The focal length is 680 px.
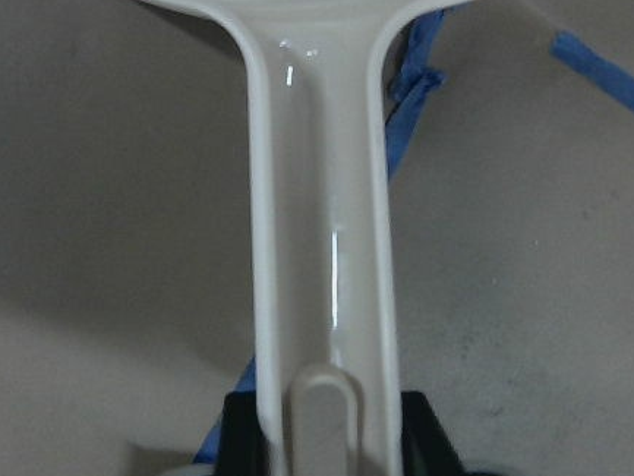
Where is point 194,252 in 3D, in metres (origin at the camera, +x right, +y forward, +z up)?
(-0.040, 0.221, -0.005)

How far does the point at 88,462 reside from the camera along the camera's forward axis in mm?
225

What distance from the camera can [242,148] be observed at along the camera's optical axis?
0.717 feet

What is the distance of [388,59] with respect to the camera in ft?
0.732

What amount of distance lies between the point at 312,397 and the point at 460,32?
0.141 m

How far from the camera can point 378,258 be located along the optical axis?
147 millimetres

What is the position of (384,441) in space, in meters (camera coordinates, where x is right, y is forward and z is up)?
(0.013, 0.138, -0.040)

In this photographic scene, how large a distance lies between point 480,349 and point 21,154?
6.60 inches

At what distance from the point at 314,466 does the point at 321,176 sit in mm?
61

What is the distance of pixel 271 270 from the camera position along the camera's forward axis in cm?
14.1

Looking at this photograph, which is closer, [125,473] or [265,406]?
[265,406]

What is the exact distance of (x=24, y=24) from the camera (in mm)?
200

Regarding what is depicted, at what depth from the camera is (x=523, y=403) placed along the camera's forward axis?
25.1 centimetres

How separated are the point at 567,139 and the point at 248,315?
4.93 inches

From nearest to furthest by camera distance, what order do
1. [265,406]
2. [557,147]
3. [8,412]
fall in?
1. [265,406]
2. [8,412]
3. [557,147]

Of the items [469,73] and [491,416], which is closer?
[469,73]

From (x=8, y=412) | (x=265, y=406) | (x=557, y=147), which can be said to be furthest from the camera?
(x=557, y=147)

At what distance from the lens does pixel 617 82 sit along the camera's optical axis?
0.239m

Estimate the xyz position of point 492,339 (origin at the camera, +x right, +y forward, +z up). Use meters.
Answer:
(0.061, 0.245, -0.035)

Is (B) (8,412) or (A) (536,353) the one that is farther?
(A) (536,353)

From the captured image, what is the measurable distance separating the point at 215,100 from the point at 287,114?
2.76 inches

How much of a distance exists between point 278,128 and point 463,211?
0.105 metres

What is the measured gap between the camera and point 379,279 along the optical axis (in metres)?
0.147
